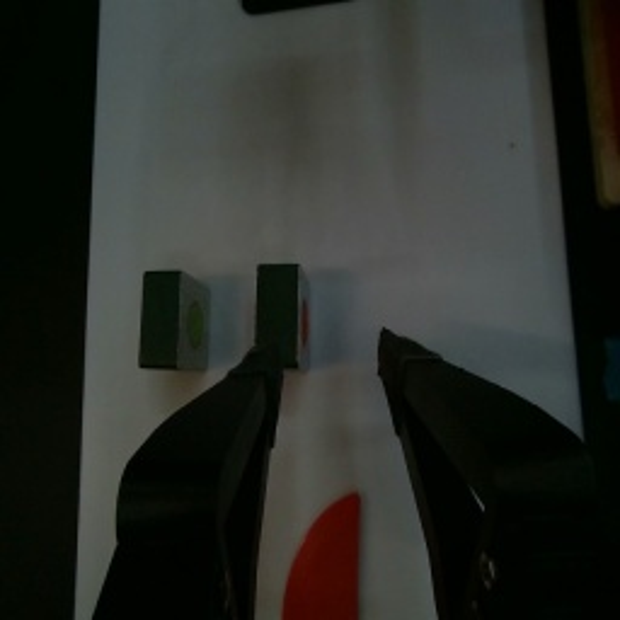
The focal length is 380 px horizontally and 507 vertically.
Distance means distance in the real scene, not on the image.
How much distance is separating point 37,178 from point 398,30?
0.24m

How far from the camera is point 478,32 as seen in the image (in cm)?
22.2

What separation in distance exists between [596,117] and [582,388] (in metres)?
0.11

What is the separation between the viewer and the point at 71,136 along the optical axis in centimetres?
24.7

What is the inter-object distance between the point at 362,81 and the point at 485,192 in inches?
3.45

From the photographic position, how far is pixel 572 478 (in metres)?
0.07

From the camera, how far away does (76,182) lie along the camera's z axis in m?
0.24

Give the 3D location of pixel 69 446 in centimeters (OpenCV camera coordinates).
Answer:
(-14.3, 6.0, 22.1)

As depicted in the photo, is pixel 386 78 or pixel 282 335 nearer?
pixel 282 335

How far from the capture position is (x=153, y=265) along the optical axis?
229 millimetres

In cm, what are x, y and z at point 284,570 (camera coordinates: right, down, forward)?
(-1.5, 10.2, 19.8)

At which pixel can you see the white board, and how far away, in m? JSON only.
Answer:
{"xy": [340, 170], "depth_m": 0.221}

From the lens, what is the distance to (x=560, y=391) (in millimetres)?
192

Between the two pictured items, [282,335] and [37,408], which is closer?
[282,335]

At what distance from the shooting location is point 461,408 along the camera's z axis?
0.287 feet

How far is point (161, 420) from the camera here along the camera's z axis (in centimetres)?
21.6

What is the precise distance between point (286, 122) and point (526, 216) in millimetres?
143

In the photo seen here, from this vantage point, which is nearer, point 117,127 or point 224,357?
point 224,357
